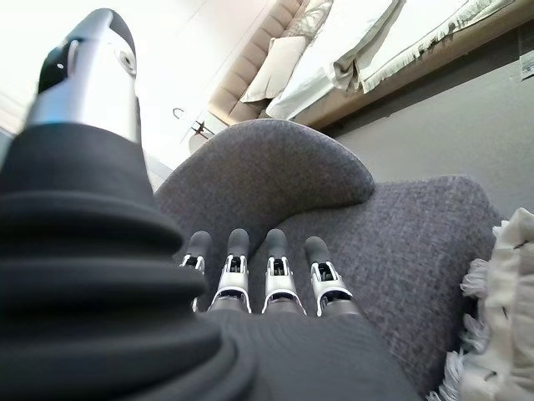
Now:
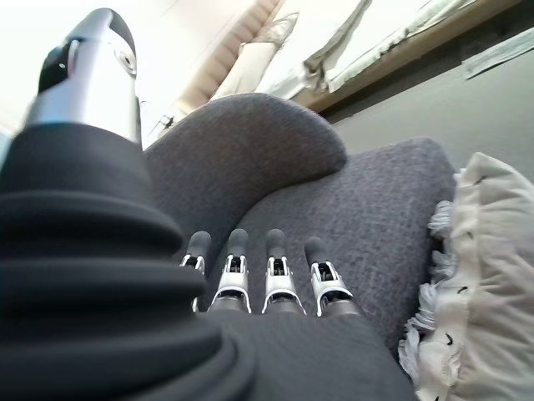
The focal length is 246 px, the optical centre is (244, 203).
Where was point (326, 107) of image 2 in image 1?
[360, 107]
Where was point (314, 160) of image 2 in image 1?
[337, 190]
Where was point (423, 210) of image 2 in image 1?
[455, 267]
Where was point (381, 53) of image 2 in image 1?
[422, 51]
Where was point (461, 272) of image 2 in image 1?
[493, 350]
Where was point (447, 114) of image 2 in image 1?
[499, 121]
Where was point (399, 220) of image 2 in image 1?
[426, 279]
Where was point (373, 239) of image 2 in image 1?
[396, 298]
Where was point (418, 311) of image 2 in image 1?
[442, 384]
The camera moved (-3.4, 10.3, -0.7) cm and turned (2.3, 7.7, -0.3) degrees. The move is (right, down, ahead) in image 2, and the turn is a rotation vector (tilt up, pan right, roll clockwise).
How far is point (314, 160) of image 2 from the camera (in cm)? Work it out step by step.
In image 1: (337, 190)
Lens distortion: small
With the camera's turn undone = (337, 190) rotated by (-2.3, -7.7, 0.3) degrees = (301, 201)
Disparity in y = 201 - 160 = 41 px
Pixels from centre = 201 - 203 = -2 px
Depth = (focal length * move down - pixels from centre * move ahead) / disparity = (246 * 10.3 - (-2) * (-0.7)) / 41 = (2533.8 - 1.4) / 41 = 2532.4 / 41 = 61.8 cm
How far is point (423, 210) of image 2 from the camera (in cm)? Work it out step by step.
In image 1: (455, 267)
Lens distortion: small
With the camera's turn undone = (455, 267) rotated by (-2.3, -7.7, 0.3) degrees = (405, 272)
Disparity in y = 272 - 210 = 62 px
Pixels from centre = 272 - 203 = 69 px
Depth = (focal length * move down - pixels from centre * move ahead) / disparity = (246 * 10.3 - 69 * (-0.7)) / 62 = (2533.8 - (-48.3)) / 62 = 2582.1 / 62 = 41.6 cm
